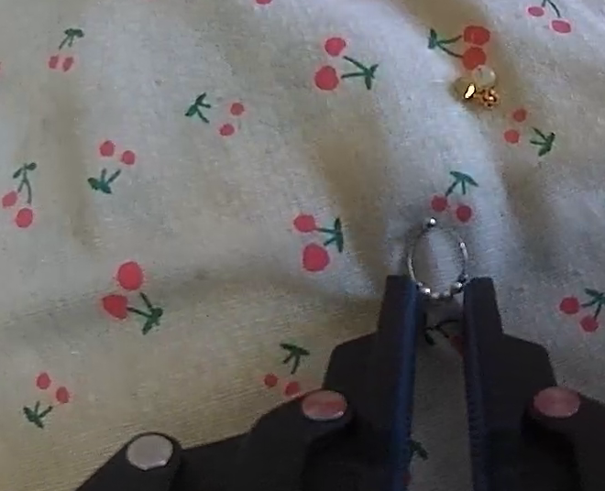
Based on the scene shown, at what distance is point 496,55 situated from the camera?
0.441 ft

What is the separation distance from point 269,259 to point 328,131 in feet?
0.108

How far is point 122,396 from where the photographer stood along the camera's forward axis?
0.121 metres

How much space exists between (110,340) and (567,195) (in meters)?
0.113

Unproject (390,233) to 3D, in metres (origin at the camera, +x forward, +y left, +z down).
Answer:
(0.124, -0.019, -0.003)

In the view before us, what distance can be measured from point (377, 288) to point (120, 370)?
0.061 metres

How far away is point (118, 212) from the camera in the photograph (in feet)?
0.431

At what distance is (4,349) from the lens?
0.127 meters

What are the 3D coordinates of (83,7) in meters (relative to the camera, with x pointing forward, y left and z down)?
(0.146, 0.067, -0.065)

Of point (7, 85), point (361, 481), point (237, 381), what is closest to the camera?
point (361, 481)

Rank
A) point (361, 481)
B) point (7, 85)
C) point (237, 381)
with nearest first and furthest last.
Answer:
point (361, 481)
point (237, 381)
point (7, 85)

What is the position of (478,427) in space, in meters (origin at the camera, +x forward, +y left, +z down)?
(0.079, -0.025, 0.028)

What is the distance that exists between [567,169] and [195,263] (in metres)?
0.091

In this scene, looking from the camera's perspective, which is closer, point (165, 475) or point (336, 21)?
point (165, 475)

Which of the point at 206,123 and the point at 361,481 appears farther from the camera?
the point at 206,123

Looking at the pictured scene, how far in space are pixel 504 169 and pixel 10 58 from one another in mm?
144

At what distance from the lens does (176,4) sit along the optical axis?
0.460 feet

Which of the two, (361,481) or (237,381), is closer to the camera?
(361,481)

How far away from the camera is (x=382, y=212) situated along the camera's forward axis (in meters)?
0.125

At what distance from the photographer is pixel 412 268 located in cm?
12.2

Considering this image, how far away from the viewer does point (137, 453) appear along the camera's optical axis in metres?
0.078

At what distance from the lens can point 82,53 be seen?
143 mm
